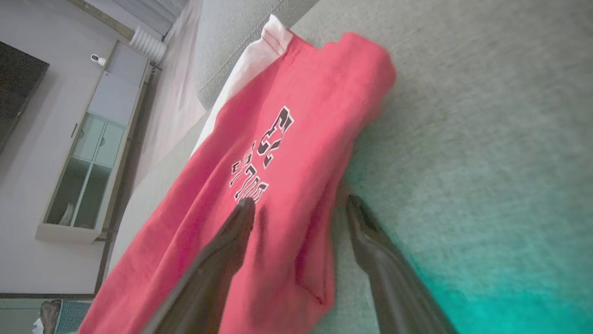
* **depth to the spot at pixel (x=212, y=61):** 1.4ft
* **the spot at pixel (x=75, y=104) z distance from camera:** 6.7ft
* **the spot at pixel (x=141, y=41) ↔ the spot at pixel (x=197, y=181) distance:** 11.4ft
